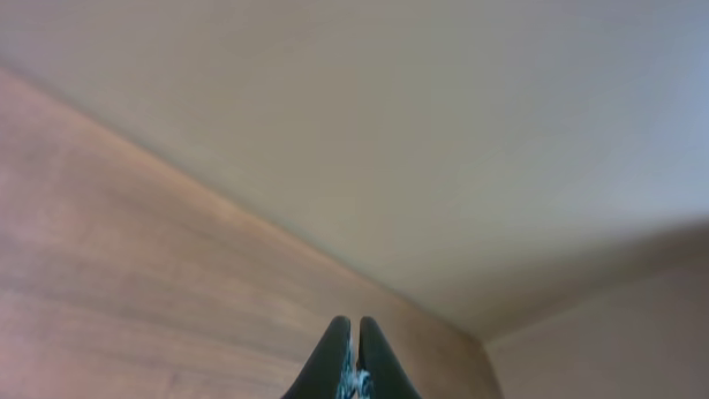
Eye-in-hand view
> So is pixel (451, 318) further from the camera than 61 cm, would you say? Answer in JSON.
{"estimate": true}
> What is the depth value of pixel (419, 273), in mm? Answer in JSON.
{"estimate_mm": 844}
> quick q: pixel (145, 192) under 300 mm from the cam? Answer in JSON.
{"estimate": false}
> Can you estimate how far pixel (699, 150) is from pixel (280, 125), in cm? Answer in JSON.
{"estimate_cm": 72.9}
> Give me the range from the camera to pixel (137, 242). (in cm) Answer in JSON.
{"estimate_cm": 43.8}
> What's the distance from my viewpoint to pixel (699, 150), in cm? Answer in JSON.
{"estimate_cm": 65.4}
